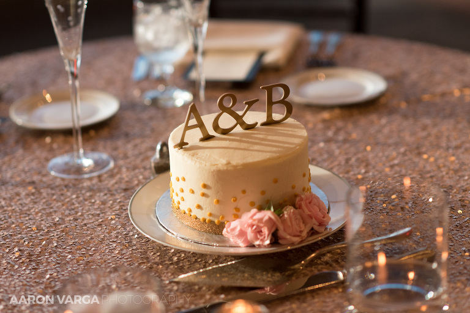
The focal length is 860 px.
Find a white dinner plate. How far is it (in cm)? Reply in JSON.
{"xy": [169, 238], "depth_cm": 93.1}
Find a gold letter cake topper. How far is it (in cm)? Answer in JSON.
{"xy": [237, 115], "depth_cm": 96.3}
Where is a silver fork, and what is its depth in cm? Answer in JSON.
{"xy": [325, 52], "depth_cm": 162.2}
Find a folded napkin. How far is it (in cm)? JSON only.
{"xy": [254, 38], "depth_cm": 165.2}
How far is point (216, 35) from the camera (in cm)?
167.6
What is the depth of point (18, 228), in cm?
102.5
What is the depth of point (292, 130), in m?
0.969
